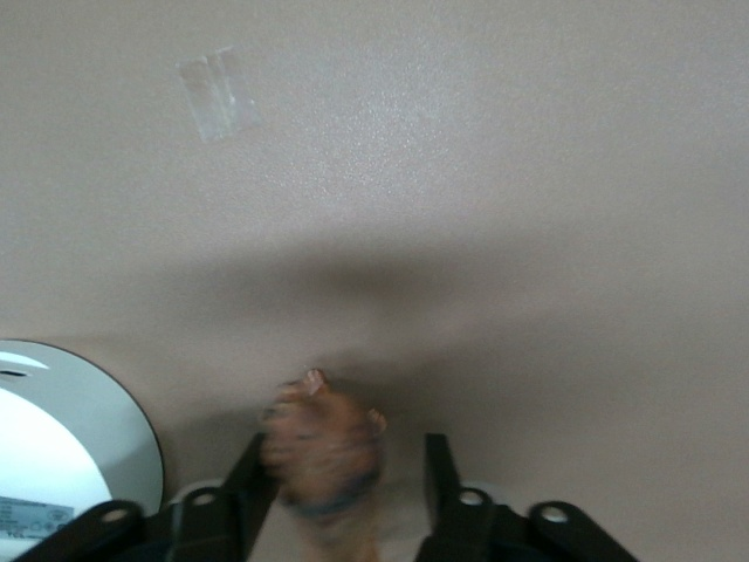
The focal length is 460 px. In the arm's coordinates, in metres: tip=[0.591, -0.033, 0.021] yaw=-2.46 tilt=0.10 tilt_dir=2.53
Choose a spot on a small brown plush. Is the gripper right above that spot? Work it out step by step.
Small brown plush: pixel (321, 447)
Going straight down, the gripper lands at: (349, 457)
Gap right in the image: about -0.006 m
Gap up in the image: about 0.023 m
Image right, in the arm's axes = (cos(yaw), sin(yaw)) = (cos(-2.46), sin(-2.46)) = (-0.777, -0.630)
Image up, in the arm's axes = (-sin(yaw), cos(yaw)) = (0.630, -0.777)
Move = gap right * image right + gap up * image up = -0.006 * (-0.777, -0.630) + 0.023 * (0.630, -0.777) = (0.019, -0.014) m
Goal = tip + move = (0.591, -0.033) + (0.019, -0.014) = (0.610, -0.047) m
Distance to move = sqrt(0.019^2 + (-0.014)^2) = 0.024 m
Lined up (within 0.02 m)? 0.024 >= 0.02, so no
